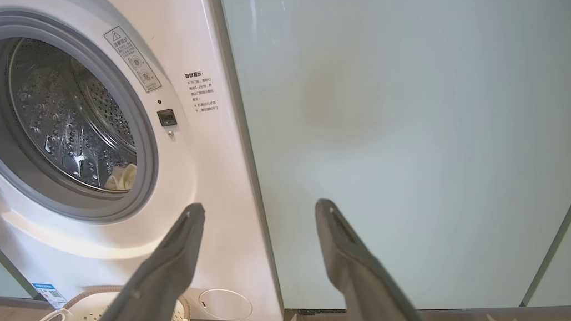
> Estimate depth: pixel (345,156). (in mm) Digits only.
356
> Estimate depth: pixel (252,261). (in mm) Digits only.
461
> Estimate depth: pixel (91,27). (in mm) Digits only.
309
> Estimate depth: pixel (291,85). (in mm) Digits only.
315
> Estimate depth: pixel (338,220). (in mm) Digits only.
92
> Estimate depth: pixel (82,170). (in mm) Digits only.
501
